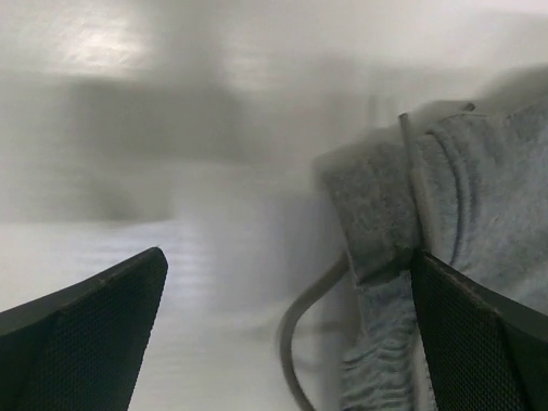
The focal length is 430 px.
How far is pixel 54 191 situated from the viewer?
159 millimetres

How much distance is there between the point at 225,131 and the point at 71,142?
0.176ft

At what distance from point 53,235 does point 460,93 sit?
170mm

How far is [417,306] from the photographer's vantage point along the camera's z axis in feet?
0.444

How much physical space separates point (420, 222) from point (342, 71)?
0.066m

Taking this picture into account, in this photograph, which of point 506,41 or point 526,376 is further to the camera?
point 506,41

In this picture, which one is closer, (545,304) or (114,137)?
(114,137)

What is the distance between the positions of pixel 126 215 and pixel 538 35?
0.182 m

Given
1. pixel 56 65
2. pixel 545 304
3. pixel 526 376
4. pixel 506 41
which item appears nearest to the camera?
pixel 526 376

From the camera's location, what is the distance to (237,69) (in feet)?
0.505

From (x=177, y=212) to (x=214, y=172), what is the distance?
0.84 inches

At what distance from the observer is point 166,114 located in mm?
155

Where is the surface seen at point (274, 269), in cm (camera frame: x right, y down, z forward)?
(0.0, 2.8, 18.8)

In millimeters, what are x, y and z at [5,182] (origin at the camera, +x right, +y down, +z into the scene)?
(-94, -8, 155)

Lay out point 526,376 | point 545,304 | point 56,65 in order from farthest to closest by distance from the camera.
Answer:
point 545,304 > point 56,65 > point 526,376

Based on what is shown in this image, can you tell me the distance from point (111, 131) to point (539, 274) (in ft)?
0.651

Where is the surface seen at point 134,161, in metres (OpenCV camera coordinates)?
(-0.051, -0.016, 0.160)

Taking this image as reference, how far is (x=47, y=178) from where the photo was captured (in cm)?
15.7

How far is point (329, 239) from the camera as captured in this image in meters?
0.187

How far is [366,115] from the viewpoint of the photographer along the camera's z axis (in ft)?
0.552

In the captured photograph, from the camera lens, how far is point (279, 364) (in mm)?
208

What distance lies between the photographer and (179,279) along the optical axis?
18.1cm

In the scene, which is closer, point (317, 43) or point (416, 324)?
point (317, 43)
